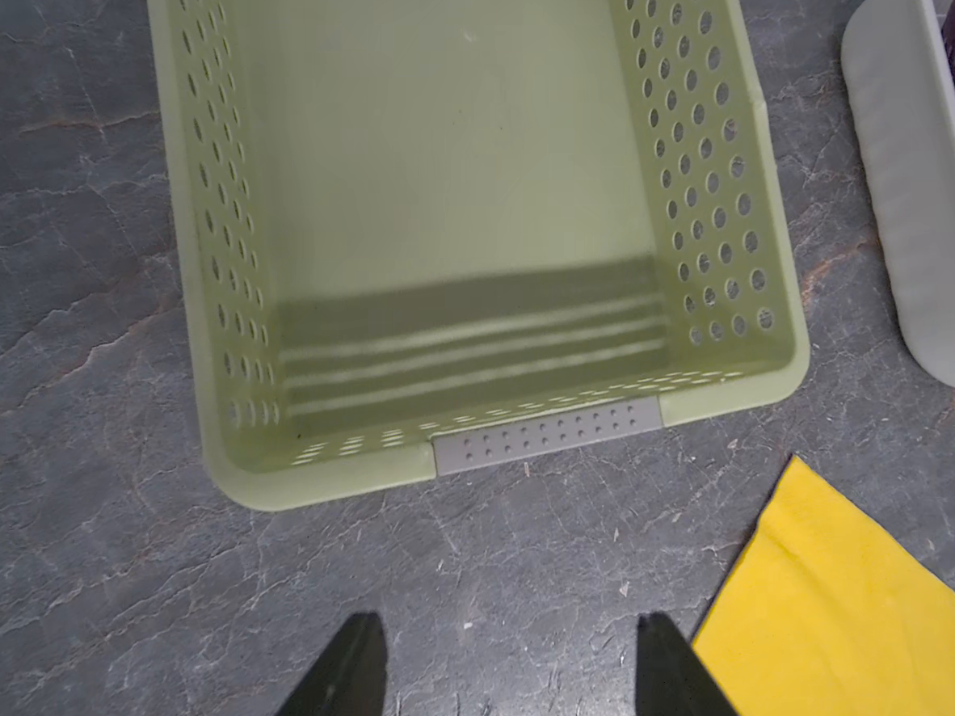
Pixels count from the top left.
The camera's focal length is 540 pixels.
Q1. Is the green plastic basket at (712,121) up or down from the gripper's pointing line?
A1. Go up.

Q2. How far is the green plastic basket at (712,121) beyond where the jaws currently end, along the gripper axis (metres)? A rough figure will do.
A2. 0.18 metres forward.

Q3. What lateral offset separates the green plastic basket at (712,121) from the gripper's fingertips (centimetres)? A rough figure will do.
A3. About 9 centimetres to the right.

